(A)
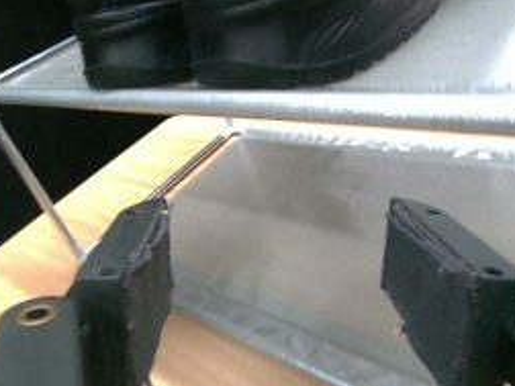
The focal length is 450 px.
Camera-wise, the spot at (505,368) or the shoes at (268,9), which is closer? the spot at (505,368)
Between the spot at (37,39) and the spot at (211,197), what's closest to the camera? the spot at (211,197)
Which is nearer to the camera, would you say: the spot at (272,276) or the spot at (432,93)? the spot at (432,93)
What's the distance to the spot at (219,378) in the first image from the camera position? ~12.0 inches
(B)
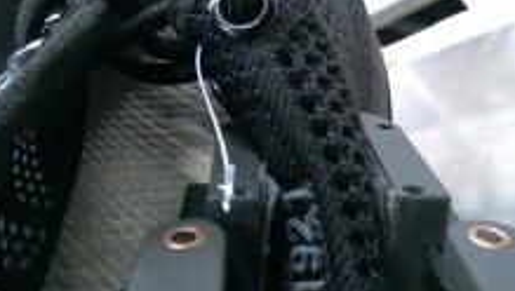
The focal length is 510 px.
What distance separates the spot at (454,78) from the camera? ~19.6 inches
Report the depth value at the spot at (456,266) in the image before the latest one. ~3.0 inches
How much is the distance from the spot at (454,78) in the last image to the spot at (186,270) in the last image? ~19.0 inches
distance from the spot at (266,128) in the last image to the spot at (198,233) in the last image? ~0.8 inches
